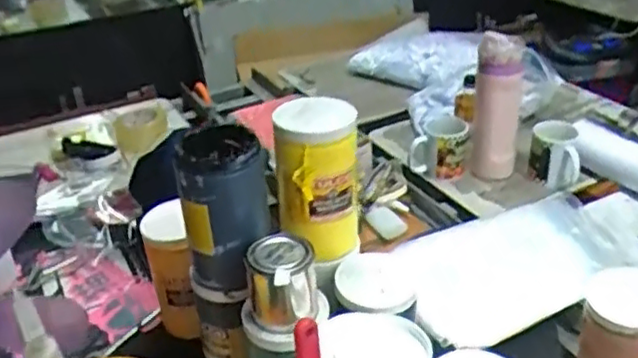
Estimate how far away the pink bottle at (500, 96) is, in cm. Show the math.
Endpoints: (502, 33), (490, 179)
Actual span: about 26.6 cm
Span in the image = sqrt((502 - 490)^2 + (179 - 33)^2) = 146 px
Focal length: about 660 px
Depth = focal length * actual span / span in the image = 660 * 26.6 / 146 = 120.2 cm
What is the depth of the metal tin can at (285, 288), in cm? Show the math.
Endpoints: (280, 232), (279, 332)
Actual span: about 10.4 cm
Span in the image = sqrt((280 - 279)^2 + (332 - 232)^2) = 100 px
Depth = focal length * actual span / span in the image = 660 * 10.4 / 100 = 68.6 cm
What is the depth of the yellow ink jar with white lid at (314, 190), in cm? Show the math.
Endpoints: (317, 96), (318, 264)
Actual span: about 19.4 cm
Span in the image = sqrt((318 - 317)^2 + (264 - 96)^2) = 168 px
Depth = focal length * actual span / span in the image = 660 * 19.4 / 168 = 76.2 cm
